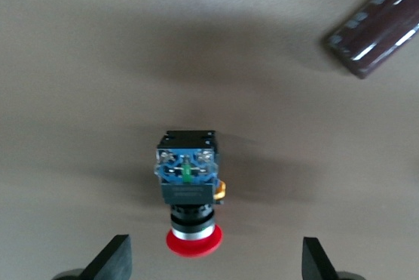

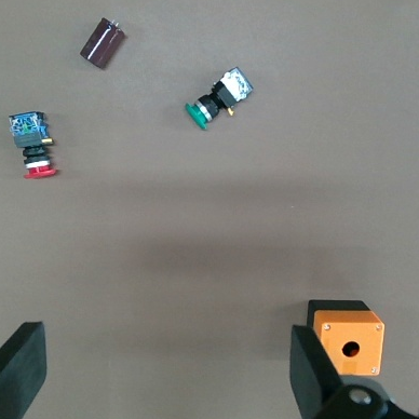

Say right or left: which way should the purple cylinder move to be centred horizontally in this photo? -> right
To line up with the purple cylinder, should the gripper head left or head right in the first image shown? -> right
